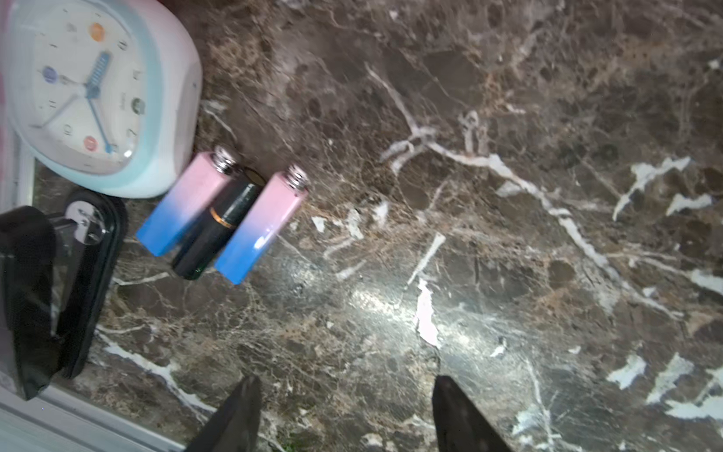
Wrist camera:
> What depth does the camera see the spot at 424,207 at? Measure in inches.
7.1 inches
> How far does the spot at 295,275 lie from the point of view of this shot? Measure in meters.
0.196 meters
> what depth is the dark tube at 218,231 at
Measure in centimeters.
17.3 centimeters
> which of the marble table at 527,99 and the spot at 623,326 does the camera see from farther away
the spot at 623,326
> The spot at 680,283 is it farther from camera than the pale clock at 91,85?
yes
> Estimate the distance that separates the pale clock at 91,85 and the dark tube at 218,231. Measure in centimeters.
9.2 centimeters
